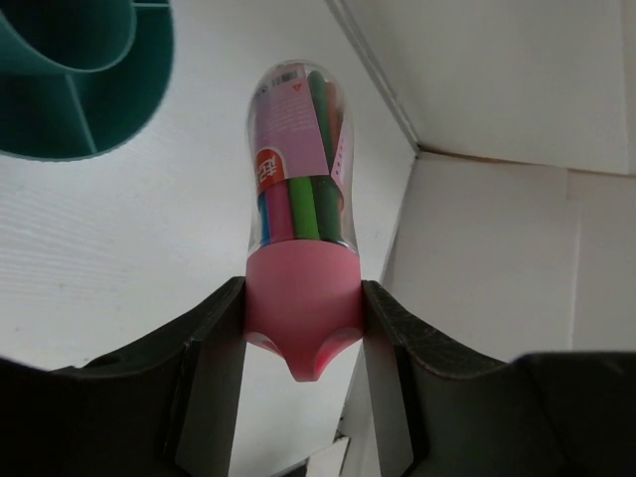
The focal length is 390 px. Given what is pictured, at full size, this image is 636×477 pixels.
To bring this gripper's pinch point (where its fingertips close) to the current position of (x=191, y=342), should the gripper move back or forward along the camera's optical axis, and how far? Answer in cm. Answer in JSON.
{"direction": "back", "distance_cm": 6.4}

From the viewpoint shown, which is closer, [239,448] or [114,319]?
[114,319]

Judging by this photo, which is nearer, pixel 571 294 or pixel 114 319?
pixel 114 319

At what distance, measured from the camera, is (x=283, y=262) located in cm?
13.0

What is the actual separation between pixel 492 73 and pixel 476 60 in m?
0.04

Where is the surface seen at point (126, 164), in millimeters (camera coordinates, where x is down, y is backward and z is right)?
(-68, -329, -165)

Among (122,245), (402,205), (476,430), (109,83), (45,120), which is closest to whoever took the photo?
(476,430)

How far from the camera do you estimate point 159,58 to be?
0.24 metres

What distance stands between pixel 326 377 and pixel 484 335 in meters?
0.37

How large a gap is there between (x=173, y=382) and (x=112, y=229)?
304 mm

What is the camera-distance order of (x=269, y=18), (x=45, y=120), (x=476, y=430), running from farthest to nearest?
(x=269, y=18) → (x=45, y=120) → (x=476, y=430)

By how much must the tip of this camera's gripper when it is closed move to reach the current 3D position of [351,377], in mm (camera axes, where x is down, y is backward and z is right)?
(288, -738, 76)

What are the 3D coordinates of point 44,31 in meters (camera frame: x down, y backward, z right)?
(-0.135, -0.244, -0.175)

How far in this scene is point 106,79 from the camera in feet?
0.82

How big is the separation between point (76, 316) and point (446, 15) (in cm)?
55.6

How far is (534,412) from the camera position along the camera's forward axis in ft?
0.12

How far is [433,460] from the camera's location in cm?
6.5

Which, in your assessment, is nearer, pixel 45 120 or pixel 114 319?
pixel 45 120

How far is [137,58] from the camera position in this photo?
24.4cm

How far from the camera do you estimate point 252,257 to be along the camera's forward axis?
138 mm

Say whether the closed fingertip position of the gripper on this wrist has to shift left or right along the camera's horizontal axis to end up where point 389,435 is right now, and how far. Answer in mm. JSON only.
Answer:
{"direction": "right", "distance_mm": 22}

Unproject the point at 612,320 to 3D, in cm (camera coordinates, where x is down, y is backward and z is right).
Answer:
(15.5, -77.9, 59.2)

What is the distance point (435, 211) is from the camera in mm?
956

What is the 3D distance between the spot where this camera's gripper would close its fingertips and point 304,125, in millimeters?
63

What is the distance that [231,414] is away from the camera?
0.380 feet

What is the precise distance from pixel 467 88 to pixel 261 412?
0.63 m

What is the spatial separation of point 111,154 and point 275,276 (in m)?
0.26
